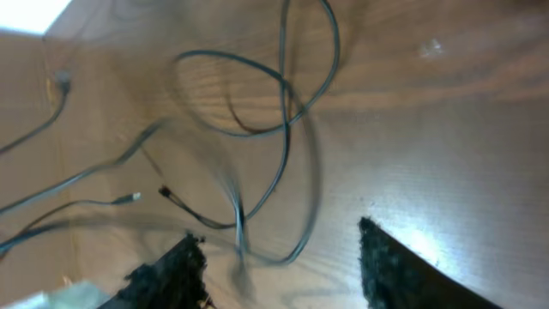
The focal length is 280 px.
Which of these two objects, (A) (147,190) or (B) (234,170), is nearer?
(B) (234,170)

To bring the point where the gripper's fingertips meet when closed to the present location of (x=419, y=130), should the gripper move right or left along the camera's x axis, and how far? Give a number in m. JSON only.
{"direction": "right", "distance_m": 0.122}

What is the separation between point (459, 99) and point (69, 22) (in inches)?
34.05

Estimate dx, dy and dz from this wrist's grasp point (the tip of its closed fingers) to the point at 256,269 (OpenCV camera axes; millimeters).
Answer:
(-20, 125, 287)

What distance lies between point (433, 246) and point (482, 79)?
138mm

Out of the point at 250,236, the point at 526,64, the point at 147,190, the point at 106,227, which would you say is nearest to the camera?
the point at 526,64

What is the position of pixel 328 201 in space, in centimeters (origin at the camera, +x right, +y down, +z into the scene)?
(5.9, 5.1, 29.4)

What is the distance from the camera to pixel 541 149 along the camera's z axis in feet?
0.603

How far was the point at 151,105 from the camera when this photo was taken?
0.497m

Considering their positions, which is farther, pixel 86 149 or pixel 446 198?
pixel 86 149

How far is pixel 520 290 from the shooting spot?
0.662ft

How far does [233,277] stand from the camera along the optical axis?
0.416 m

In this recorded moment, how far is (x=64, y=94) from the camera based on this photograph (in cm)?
80.6

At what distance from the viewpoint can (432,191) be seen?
229mm

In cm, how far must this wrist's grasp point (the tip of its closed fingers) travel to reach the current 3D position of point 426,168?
18.7

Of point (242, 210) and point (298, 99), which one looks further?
point (242, 210)

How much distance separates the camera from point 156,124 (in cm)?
49.6

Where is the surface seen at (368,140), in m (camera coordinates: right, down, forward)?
(0.089, -0.012, 0.257)

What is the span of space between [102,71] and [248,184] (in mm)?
478

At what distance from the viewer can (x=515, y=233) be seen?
198 mm

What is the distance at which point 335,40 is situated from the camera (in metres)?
0.264

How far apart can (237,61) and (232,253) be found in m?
0.271

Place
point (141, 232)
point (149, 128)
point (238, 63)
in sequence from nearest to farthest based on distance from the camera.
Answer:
point (238, 63) → point (149, 128) → point (141, 232)

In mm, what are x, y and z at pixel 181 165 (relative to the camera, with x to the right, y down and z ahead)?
(-150, 20, 462)

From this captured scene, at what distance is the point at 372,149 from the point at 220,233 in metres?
0.267

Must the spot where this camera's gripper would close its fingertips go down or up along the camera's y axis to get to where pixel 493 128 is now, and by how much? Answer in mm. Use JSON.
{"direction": "up", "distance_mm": 53}

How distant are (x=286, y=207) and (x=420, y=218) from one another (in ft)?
0.473
